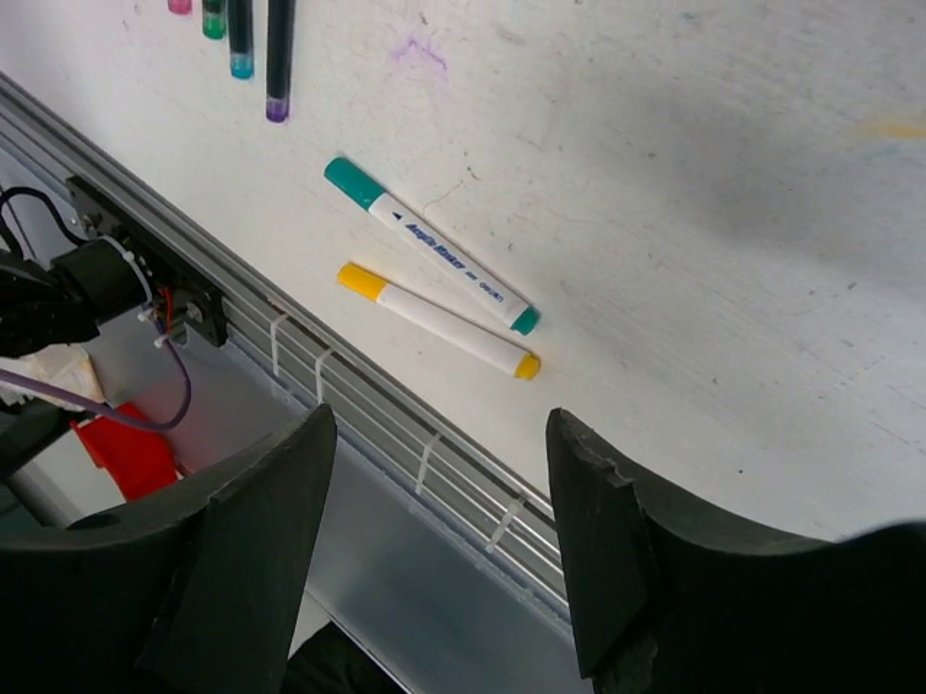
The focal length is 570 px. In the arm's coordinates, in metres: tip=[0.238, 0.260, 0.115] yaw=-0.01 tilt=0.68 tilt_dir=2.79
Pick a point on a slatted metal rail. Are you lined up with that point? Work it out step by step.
Slatted metal rail: at (362, 398)
Going straight down, the gripper lands at: (611, 266)
Offset right in the image ≈ -0.165 m
Offset up in the image ≈ -0.166 m
Image right, in the arm's axes = (cos(yaw), sin(yaw)) = (cos(-0.01), sin(-0.01)) = (1.000, -0.010)
Image up, in the arm's axes = (-sin(yaw), cos(yaw)) = (0.010, 1.000)
Move = offset right * image right + offset up * image up = -0.165 * (1.000, -0.010) + (-0.166) * (0.010, 1.000) = (-0.167, -0.164) m
Target = tip + move = (0.238, 0.260) + (-0.167, -0.164) = (0.071, 0.096) m
Distance to move = sqrt((-0.167)^2 + (-0.164)^2) = 0.234 m
Lined up (within 0.02 m)? 0.234 >= 0.02, so no
